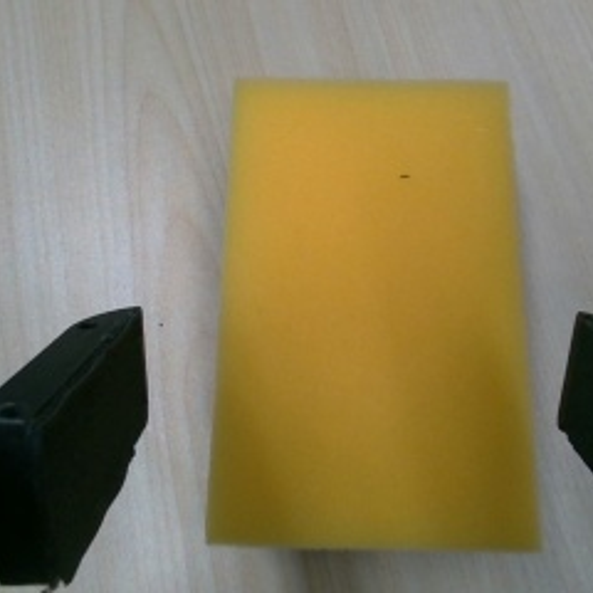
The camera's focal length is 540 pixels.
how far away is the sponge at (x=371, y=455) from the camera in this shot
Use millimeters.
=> 114 mm
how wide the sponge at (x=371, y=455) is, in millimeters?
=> 67 mm
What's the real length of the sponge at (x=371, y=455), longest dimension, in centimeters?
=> 10.8 cm
